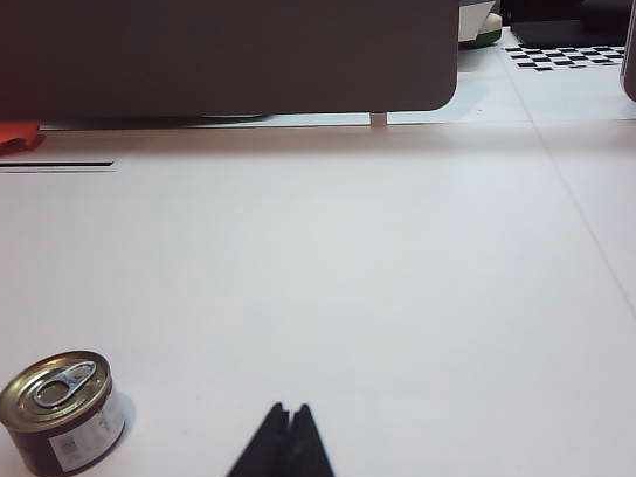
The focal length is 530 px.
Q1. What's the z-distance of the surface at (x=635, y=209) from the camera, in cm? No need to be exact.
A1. 46 centimetres

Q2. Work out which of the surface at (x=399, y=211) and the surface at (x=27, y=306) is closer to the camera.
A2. the surface at (x=27, y=306)

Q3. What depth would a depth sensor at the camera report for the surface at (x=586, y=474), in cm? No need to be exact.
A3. 25 centimetres

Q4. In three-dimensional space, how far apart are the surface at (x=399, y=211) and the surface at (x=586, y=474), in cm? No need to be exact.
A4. 29 centimetres

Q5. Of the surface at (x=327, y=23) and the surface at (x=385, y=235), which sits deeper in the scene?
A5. the surface at (x=327, y=23)

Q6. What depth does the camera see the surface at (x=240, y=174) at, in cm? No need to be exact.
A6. 61 centimetres

